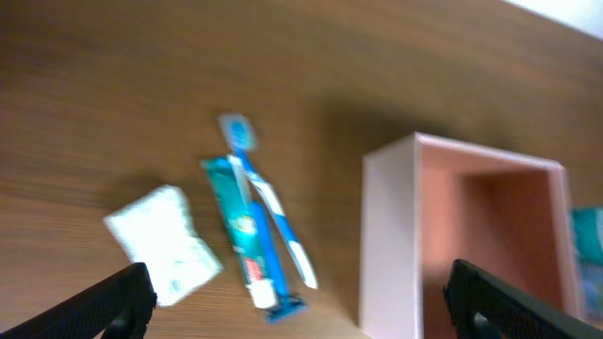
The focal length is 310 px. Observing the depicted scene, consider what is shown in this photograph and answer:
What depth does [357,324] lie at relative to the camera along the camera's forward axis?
1.053 ft

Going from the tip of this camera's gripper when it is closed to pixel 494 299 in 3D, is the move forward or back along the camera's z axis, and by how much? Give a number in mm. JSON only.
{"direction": "back", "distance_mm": 22}

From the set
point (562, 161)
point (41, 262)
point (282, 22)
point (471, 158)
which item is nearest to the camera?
point (41, 262)

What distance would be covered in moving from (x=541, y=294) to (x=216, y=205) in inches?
14.05

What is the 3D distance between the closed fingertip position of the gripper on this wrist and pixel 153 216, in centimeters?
19.7

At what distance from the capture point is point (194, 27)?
32.8 cm

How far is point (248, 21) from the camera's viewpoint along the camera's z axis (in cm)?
34.9

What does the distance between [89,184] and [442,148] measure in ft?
1.080

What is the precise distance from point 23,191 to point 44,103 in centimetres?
8.0

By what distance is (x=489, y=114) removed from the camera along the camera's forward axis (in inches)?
17.48

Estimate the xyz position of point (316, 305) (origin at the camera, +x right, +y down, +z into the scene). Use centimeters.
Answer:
(1.4, 13.8, 31.1)

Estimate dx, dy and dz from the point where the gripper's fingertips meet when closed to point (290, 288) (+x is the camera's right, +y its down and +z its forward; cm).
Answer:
(-1.1, 8.5, 21.0)

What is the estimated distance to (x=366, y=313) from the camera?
1.038ft

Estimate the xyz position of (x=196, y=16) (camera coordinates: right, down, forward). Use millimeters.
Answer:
(-116, -168, 331)

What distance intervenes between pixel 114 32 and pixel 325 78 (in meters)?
0.226

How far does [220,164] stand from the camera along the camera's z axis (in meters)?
0.298

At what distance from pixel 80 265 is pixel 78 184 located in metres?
0.069

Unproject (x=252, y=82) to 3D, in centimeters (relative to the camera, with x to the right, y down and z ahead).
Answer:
(-5.5, -9.7, 33.6)

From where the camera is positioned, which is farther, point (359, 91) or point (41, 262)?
point (359, 91)

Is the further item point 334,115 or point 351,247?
point 334,115

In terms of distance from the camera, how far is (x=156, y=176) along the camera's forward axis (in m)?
0.287

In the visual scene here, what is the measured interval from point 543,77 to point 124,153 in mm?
620

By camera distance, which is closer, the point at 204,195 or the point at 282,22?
the point at 204,195

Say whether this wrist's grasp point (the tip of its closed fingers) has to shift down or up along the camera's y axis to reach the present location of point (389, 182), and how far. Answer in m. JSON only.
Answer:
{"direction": "up", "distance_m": 0.022}

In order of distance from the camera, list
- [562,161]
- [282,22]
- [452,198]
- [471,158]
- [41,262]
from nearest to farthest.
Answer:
[41,262]
[471,158]
[282,22]
[452,198]
[562,161]

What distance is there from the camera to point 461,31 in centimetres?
45.9

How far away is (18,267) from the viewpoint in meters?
0.241
